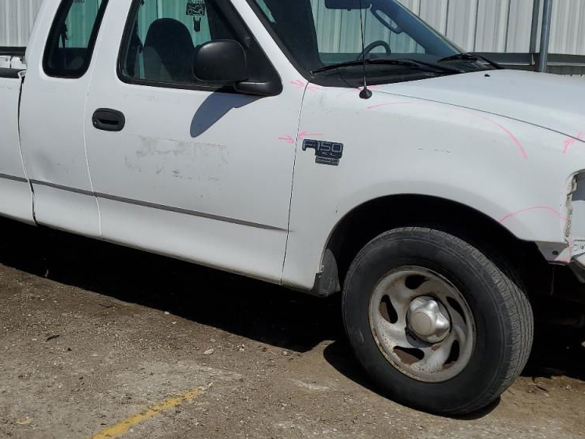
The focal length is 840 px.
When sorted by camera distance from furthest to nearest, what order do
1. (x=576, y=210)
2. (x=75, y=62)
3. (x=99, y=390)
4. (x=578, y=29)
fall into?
(x=578, y=29)
(x=75, y=62)
(x=99, y=390)
(x=576, y=210)

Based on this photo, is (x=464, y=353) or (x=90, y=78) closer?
(x=464, y=353)

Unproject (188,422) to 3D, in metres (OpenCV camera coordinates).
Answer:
(-0.48, 0.93, 3.89)

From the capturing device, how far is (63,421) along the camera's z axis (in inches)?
153

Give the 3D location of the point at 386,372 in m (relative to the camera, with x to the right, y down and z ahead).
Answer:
(0.46, 0.74, 4.09)

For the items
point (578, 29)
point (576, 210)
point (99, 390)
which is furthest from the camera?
point (578, 29)

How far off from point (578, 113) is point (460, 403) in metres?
1.40

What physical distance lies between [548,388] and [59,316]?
296cm

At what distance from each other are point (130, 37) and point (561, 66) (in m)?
8.23

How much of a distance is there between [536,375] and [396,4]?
2.40 metres

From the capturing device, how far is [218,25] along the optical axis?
4514mm

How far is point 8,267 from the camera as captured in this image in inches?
253

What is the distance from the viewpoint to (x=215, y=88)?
443 cm

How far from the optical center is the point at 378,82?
13.7 feet

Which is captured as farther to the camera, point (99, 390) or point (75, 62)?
point (75, 62)

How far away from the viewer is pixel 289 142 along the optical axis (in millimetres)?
4145

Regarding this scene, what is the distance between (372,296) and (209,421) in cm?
97

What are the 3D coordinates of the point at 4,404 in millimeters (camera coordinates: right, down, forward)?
(-1392, 891, 4041)

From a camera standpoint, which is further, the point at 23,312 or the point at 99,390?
the point at 23,312

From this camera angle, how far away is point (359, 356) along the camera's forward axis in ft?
13.8

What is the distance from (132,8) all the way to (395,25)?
1.56 metres

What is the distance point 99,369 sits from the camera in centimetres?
447

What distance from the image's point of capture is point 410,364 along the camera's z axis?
4.05m
